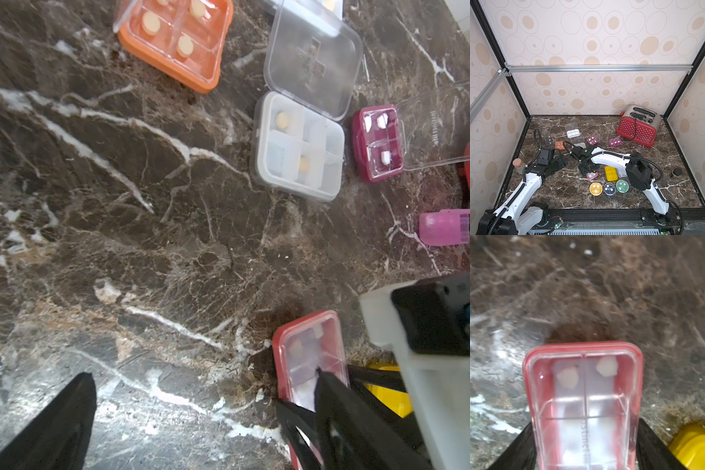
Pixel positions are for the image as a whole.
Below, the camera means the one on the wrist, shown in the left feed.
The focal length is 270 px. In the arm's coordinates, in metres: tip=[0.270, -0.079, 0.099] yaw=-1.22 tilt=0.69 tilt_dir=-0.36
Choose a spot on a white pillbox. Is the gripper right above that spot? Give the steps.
White pillbox: at (298, 147)
Spot straight below the gripper: (136, 323)
Error right in the picture ≈ 0.122 m
Error up in the picture ≈ 0.119 m
Picture right, in the arm's axes = (cos(yaw), sin(yaw)) = (cos(-1.22), sin(-1.22)) = (0.344, -0.939)
Picture up, in the arm's axes = (-sin(yaw), cos(yaw)) = (0.939, 0.344)
Move = error right × picture right + error up × picture up = 0.122 × (0.344, -0.939) + 0.119 × (0.939, 0.344) = (0.154, -0.074) m
Goal = tip + move = (0.270, -0.079) + (0.154, -0.074) = (0.424, -0.153) m
Length of the move = √(0.154² + (-0.074)²) = 0.171 m
Lined up (within 0.02 m)? 0.171 ≥ 0.02, so no
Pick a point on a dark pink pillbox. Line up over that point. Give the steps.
Dark pink pillbox: at (377, 143)
Spot straight below the gripper: (136, 323)
Error right in the picture ≈ 0.249 m
Error up in the picture ≈ 0.146 m
Picture right, in the arm's axes = (cos(yaw), sin(yaw)) = (cos(-1.22), sin(-1.22)) = (0.344, -0.939)
Picture up, in the arm's axes = (-sin(yaw), cos(yaw)) = (0.939, 0.344)
Move = error right × picture right + error up × picture up = 0.249 × (0.344, -0.939) + 0.146 × (0.939, 0.344) = (0.223, -0.184) m
Goal = tip + move = (0.270, -0.079) + (0.223, -0.184) = (0.493, -0.263) m
Length of the move = √(0.223² + (-0.184)²) = 0.289 m
Lined up before the move (within 0.02 m)? 0.289 ≥ 0.02, so no
